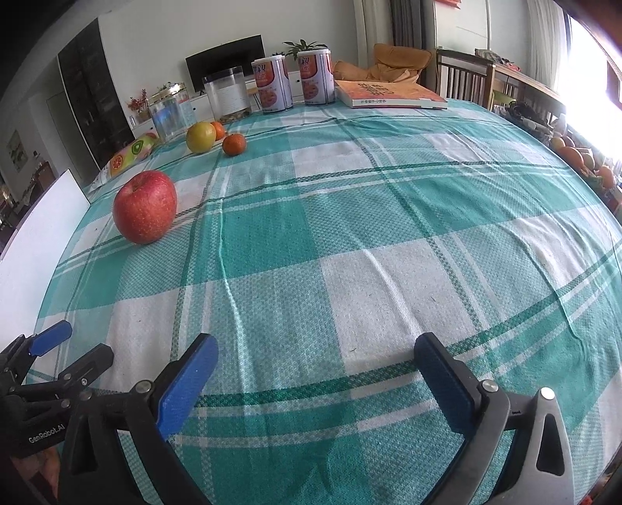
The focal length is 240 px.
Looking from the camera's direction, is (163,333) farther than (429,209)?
No

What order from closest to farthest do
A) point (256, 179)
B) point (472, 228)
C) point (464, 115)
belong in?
point (472, 228) → point (256, 179) → point (464, 115)

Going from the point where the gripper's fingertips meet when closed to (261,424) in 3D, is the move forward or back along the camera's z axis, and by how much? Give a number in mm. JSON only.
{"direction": "back", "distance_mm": 36}

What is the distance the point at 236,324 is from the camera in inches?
5.07

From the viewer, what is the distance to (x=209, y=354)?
0.10 meters

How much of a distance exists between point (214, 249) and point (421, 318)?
149 millimetres

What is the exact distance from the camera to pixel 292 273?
147 mm

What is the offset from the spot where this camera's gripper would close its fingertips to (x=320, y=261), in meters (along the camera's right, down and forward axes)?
(0.003, -0.040, 0.021)

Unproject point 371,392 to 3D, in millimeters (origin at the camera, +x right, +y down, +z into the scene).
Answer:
(26, 58, 99)

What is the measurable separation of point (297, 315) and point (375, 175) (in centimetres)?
15.3

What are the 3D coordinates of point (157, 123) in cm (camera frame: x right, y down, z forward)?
(-32.7, -29.9, 34.9)

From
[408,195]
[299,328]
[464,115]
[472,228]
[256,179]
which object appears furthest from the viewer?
[464,115]

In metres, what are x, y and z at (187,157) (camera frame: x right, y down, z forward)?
(-0.202, -0.175, 0.313)

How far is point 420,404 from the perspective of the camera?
91 millimetres

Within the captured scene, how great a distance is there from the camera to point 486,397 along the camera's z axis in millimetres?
55

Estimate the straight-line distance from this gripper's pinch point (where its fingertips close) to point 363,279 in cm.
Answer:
4.1

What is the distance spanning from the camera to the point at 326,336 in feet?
0.39

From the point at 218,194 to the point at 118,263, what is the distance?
127 mm

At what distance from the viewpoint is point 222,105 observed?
0.37 meters

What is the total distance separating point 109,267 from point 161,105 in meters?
0.36

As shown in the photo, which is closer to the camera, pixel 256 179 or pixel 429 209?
pixel 429 209

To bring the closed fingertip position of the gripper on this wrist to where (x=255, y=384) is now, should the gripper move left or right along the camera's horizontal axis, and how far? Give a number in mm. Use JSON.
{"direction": "left", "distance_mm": 30}

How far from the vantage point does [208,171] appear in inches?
10.22

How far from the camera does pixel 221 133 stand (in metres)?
0.33

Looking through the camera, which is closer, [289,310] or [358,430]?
[358,430]

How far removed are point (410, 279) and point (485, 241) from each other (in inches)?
3.00

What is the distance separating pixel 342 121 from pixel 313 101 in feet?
0.45
